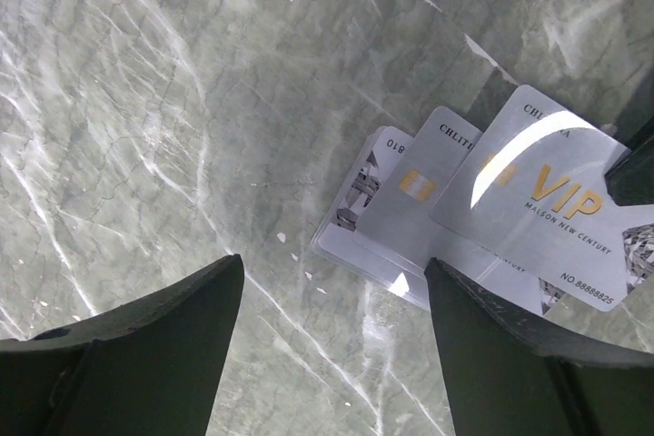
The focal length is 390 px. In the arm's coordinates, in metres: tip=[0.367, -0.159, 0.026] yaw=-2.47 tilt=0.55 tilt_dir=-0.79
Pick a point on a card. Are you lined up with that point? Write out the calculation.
Card: at (526, 203)
Going straight down, the gripper lands at: (336, 259)
Error right in the image ≈ 0.069 m
Error up in the image ≈ 0.026 m
Image right, in the arm's axes = (cos(yaw), sin(yaw)) = (cos(-2.47), sin(-2.47)) = (-0.783, -0.622)
Image up, in the arm's axes = (-sin(yaw), cos(yaw)) = (0.622, -0.783)
Move = error right × image right + error up × image up = 0.069 × (-0.783, -0.622) + 0.026 × (0.622, -0.783) = (-0.038, -0.063) m
New position = tip + move = (0.367, -0.159) + (-0.038, -0.063) = (0.329, -0.222) m
Distance to move = √((-0.038)² + (-0.063)²) = 0.074 m
Lined up (within 0.02 m)? 0.074 ≥ 0.02, so no
